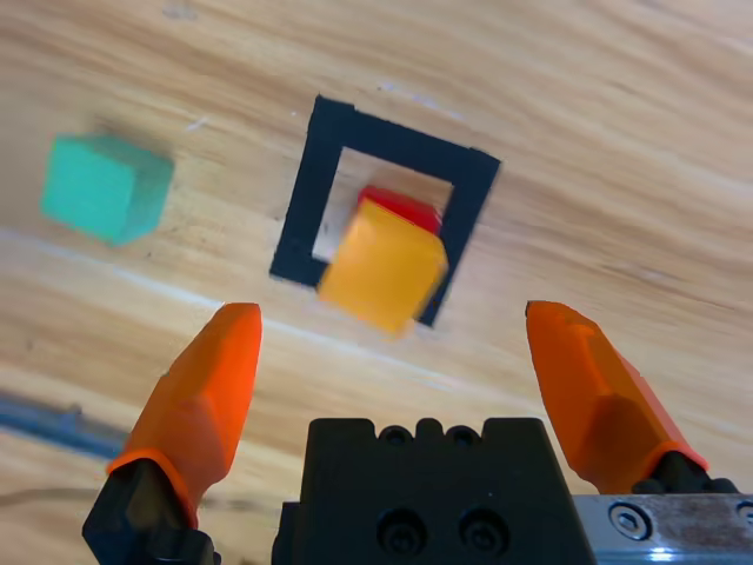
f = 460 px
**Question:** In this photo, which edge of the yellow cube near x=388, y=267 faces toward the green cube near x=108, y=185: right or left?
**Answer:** Left.

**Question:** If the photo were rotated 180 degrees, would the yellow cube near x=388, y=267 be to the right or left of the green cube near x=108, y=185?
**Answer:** Left.

